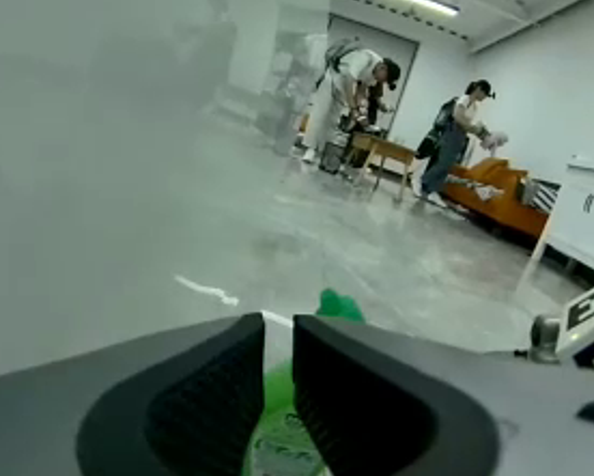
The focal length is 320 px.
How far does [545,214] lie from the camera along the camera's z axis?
8.304 ft

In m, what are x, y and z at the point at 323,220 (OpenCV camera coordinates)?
(0.113, -0.070, 1.368)

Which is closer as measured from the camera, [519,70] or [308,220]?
[308,220]

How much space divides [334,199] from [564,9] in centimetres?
401.5

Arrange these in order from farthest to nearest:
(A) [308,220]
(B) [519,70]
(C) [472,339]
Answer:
1. (B) [519,70]
2. (A) [308,220]
3. (C) [472,339]

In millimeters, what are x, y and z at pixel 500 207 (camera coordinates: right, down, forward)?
(1770, -194, 2616)

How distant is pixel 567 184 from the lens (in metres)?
2.079

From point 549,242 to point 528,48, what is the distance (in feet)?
10.177

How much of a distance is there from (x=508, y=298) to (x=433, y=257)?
1.172 feet

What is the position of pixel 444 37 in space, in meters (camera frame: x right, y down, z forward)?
(2.522, -3.172, 4.451)

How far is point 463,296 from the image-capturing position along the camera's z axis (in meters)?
1.058

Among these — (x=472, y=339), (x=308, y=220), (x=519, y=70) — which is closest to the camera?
(x=472, y=339)

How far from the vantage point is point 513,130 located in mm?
3632

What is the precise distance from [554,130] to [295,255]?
363.4cm

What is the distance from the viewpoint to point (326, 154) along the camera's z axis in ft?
10.217

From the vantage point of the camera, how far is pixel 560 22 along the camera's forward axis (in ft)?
9.270

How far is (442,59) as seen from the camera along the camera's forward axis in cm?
455.4

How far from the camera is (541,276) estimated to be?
1818 millimetres

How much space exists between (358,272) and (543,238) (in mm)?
2164

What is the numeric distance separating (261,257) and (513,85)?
184.97 inches

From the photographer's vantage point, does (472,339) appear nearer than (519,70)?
Yes

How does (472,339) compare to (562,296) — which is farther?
(562,296)

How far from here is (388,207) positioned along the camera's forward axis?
7.436 feet
